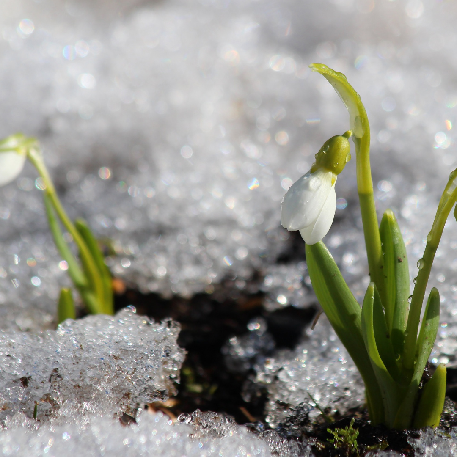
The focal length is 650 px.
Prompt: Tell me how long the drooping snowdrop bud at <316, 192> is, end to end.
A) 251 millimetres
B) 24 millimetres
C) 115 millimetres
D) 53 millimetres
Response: B

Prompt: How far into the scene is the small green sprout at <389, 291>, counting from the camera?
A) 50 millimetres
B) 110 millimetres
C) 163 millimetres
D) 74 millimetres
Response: C

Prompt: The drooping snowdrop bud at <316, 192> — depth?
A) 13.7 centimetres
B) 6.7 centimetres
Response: A

